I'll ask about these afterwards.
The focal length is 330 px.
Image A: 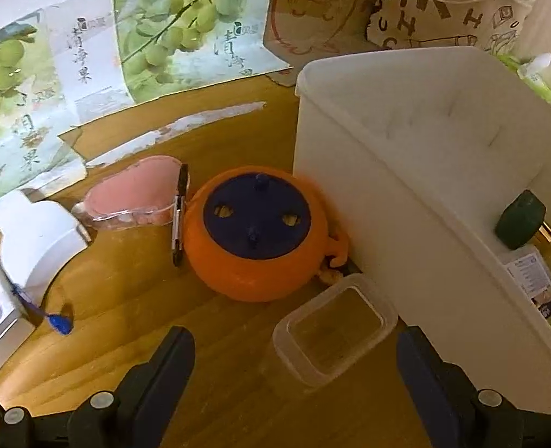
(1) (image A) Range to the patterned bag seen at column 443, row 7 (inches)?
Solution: 10.7 in
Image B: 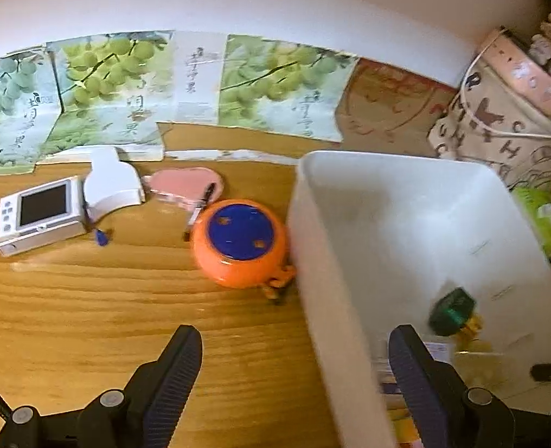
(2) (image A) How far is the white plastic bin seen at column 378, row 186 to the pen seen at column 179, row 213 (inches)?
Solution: 3.8 in
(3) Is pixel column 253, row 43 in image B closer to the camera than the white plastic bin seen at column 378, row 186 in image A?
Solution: No
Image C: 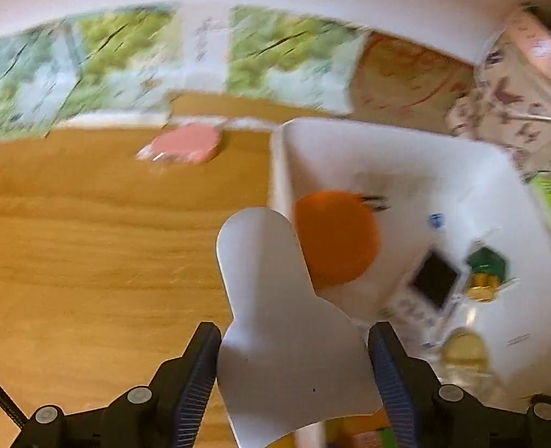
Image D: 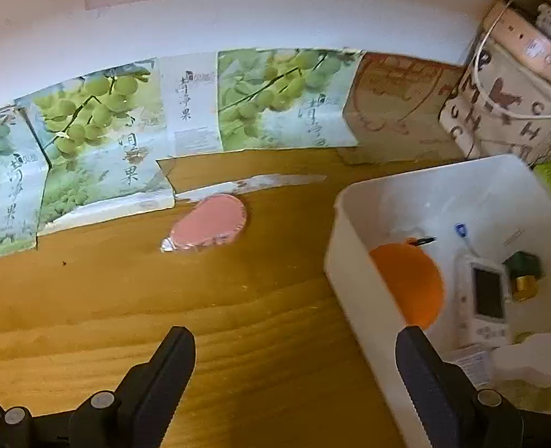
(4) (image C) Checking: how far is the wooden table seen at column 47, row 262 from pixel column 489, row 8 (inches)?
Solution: 21.0 in
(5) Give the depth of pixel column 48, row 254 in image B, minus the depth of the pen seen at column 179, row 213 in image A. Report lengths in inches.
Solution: 3.1 in
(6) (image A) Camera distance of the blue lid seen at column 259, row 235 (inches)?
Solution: 6.2 in
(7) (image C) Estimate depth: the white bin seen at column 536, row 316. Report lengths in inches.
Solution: 9.0 in
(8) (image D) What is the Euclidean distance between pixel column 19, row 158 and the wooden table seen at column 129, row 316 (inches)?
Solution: 9.2 in
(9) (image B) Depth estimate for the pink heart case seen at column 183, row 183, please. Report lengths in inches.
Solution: 11.7 in
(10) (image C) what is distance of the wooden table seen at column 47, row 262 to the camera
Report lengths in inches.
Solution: 9.6 in
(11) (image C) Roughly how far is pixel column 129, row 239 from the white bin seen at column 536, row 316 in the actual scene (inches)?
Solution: 14.6 in
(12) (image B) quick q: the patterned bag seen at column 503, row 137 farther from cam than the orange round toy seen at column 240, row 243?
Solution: Yes
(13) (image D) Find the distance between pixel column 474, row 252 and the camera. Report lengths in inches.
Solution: 12.1 in
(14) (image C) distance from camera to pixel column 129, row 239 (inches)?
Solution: 10.5 in
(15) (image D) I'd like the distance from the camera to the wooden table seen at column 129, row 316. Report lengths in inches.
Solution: 9.6 in
